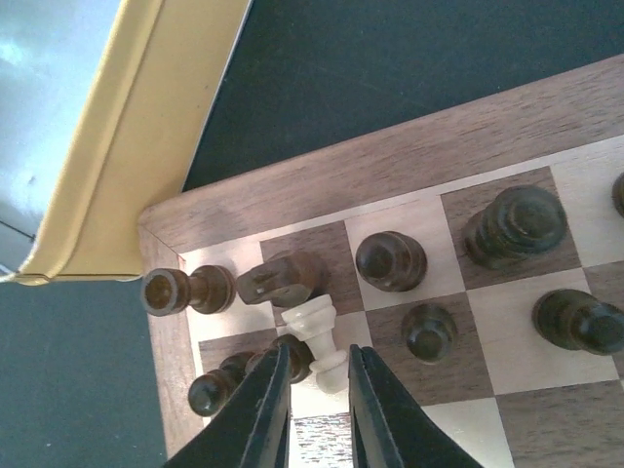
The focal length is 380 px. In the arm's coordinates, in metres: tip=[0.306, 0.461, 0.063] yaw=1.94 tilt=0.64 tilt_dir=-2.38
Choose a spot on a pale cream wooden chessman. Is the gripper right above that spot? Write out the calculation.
Pale cream wooden chessman: pixel (310, 321)
Going straight down, the gripper lands at: (334, 356)
Offset right in the image: about -0.006 m
Offset up in the image: about 0.011 m
Image right, in the arm's axes = (cos(yaw), sin(yaw)) = (cos(1.94), sin(1.94)) = (-0.361, 0.933)
Image up, in the arm's axes = (-sin(yaw), cos(yaw)) = (-0.933, -0.361)
Move = offset right * image right + offset up * image up = -0.006 * (-0.361, 0.933) + 0.011 * (-0.933, -0.361) = (-0.008, -0.010) m
New position = tip + move = (0.306, 0.461) + (-0.008, -0.010) = (0.298, 0.451) m
Distance to move = sqrt((-0.008)^2 + (-0.010)^2) = 0.013 m
Lined up (within 0.02 m)? 0.013 < 0.02, so yes
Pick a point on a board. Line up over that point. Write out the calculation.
Board: pixel (523, 402)
Going straight down, the gripper lands at: (334, 356)
Offset right in the image: about 0.050 m
Offset up in the image: about -0.011 m
Image right, in the arm's axes = (cos(yaw), sin(yaw)) = (cos(1.94), sin(1.94)) = (-0.361, 0.933)
Image up, in the arm's axes = (-sin(yaw), cos(yaw)) = (-0.933, -0.361)
Move = offset right * image right + offset up * image up = 0.050 * (-0.361, 0.933) + (-0.011) * (-0.933, -0.361) = (-0.008, 0.051) m
New position = tip + move = (0.306, 0.461) + (-0.008, 0.051) = (0.298, 0.512) m
Distance to move = sqrt((-0.008)^2 + 0.051^2) = 0.052 m
Lined up before moving (within 0.02 m)? 0.052 >= 0.02, so no
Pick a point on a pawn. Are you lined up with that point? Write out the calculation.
Pawn: pixel (570, 319)
Going straight down, the gripper lands at: (334, 356)
Offset right in the image: about 0.057 m
Offset up in the image: about 0.013 m
Image right, in the arm's axes = (cos(yaw), sin(yaw)) = (cos(1.94), sin(1.94)) = (-0.361, 0.933)
Image up, in the arm's axes = (-sin(yaw), cos(yaw)) = (-0.933, -0.361)
Move = offset right * image right + offset up * image up = 0.057 * (-0.361, 0.933) + 0.013 * (-0.933, -0.361) = (-0.033, 0.048) m
New position = tip + move = (0.306, 0.461) + (-0.033, 0.048) = (0.273, 0.509) m
Distance to move = sqrt((-0.033)^2 + 0.048^2) = 0.058 m
Lined up (within 0.02 m)? 0.058 >= 0.02, so no
